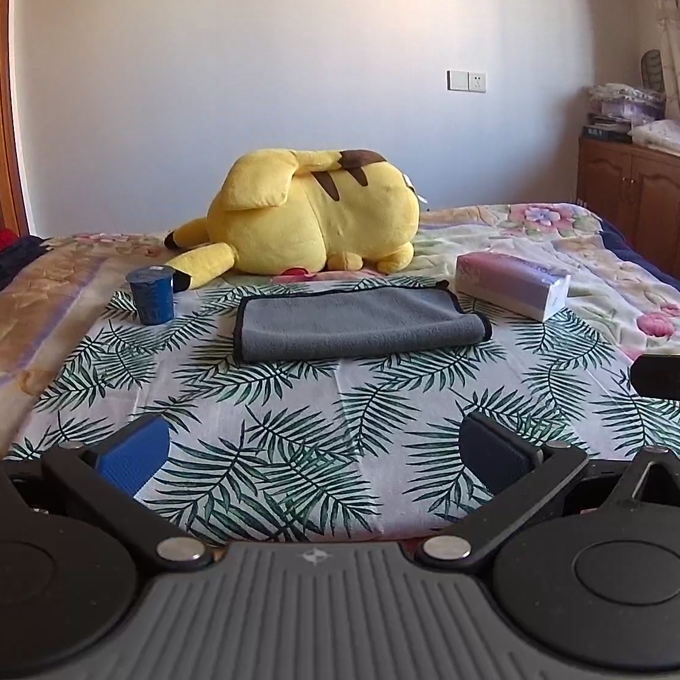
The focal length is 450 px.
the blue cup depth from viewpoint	22.1 in
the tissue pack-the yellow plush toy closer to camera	the tissue pack
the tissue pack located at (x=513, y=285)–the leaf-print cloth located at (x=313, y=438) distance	14.5 in
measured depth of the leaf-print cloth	14.6 in
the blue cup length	3.2 in
